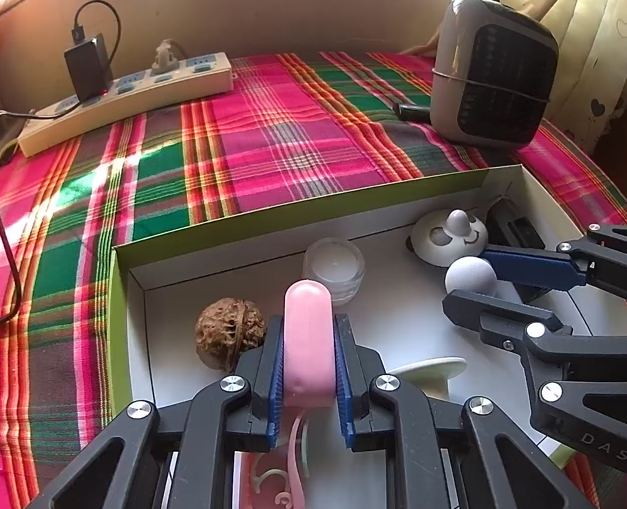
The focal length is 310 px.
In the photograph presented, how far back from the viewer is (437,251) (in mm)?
140

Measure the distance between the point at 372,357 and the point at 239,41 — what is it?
17.76 inches

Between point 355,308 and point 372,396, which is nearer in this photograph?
point 372,396

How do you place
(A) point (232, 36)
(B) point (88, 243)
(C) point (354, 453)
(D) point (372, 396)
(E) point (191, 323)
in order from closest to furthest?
(D) point (372, 396) < (C) point (354, 453) < (E) point (191, 323) < (B) point (88, 243) < (A) point (232, 36)

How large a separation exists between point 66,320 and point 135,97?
223 mm

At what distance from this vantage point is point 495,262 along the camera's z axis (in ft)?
0.447

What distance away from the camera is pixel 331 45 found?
0.401m

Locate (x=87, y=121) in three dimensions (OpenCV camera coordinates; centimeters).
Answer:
(-22.6, -13.2, 22.5)

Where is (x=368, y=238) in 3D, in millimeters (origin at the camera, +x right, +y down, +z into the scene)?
(29, -8, 161)

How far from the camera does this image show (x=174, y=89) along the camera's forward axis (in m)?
0.245

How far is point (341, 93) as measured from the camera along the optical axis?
0.278 metres

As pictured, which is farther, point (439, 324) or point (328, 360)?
point (439, 324)

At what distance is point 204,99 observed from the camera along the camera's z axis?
25.9 cm

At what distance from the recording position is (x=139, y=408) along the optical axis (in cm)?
6.4

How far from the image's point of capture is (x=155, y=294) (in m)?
0.133

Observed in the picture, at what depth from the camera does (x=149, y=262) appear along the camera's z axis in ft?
0.393

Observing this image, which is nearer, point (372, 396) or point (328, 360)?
point (372, 396)

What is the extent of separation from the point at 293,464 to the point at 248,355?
40 millimetres

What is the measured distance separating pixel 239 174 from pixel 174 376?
129 mm

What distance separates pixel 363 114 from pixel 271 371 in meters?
0.238

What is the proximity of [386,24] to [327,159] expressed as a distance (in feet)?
1.234

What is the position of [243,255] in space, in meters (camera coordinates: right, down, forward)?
(-0.032, 0.000, 0.138)

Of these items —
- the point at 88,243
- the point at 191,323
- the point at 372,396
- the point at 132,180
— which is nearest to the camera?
the point at 372,396
